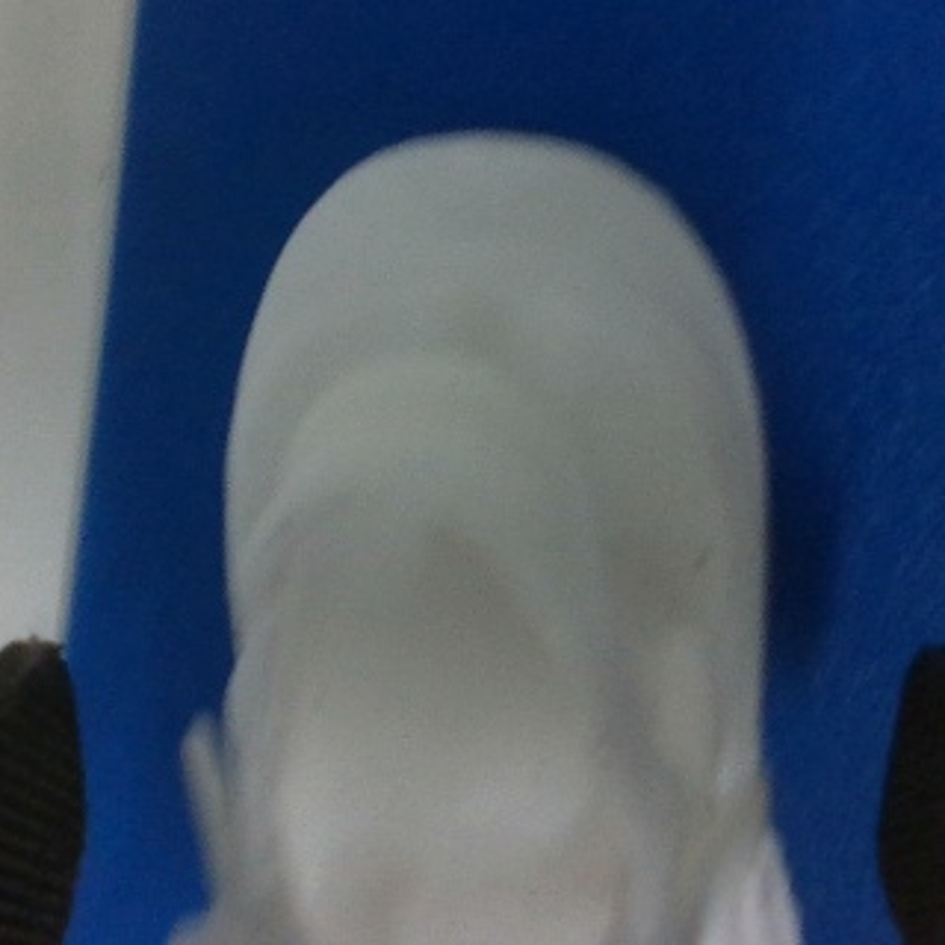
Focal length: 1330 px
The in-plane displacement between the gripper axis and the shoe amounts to 0cm to the right and 3cm up.
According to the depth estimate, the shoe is 12cm from the camera.
